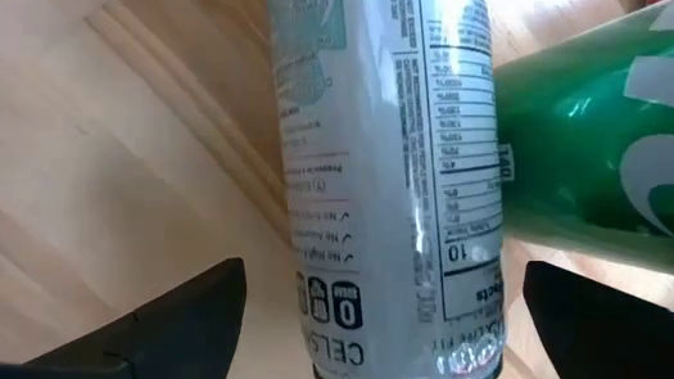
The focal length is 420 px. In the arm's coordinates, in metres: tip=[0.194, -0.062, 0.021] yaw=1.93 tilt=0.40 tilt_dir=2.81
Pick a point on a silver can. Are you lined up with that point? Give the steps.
Silver can: at (387, 166)
Going straight down, the gripper lands at: (397, 274)
Gap right in the picture ~ -0.009 m
Gap up in the picture ~ 0.027 m
Picture right, in the arm's axes = (cos(yaw), sin(yaw)) = (cos(1.93), sin(1.93)) = (-0.352, 0.936)
Picture up, in the arm's axes = (-sin(yaw), cos(yaw)) = (-0.936, -0.352)
Move = gap right * picture right + gap up * picture up = -0.009 * (-0.352, 0.936) + 0.027 * (-0.936, -0.352) = (-0.022, -0.018) m
Goal = tip + move = (0.194, -0.062) + (-0.022, -0.018) = (0.172, -0.080) m
Length of the move = sqrt((-0.022)**2 + (-0.018)**2) = 0.028 m
Lined up (within 0.02 m)? 0.028 >= 0.02, so no
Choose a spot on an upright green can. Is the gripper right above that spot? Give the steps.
Upright green can: at (618, 153)
Going straight down, the gripper lands at: (397, 274)
Gap right in the picture ~ 0.032 m
Gap up in the picture ~ 0.029 m
Picture right, in the arm's axes = (cos(yaw), sin(yaw)) = (cos(1.93), sin(1.93)) = (-0.352, 0.936)
Picture up, in the arm's axes = (-sin(yaw), cos(yaw)) = (-0.936, -0.352)
Move = gap right * picture right + gap up * picture up = 0.032 * (-0.352, 0.936) + 0.029 * (-0.936, -0.352) = (-0.038, 0.020) m
Goal = tip + move = (0.194, -0.062) + (-0.038, 0.020) = (0.156, -0.042) m
Length of the move = sqrt((-0.038)**2 + 0.020**2) = 0.043 m
Lined up (within 0.02 m)? 0.043 >= 0.02, so no
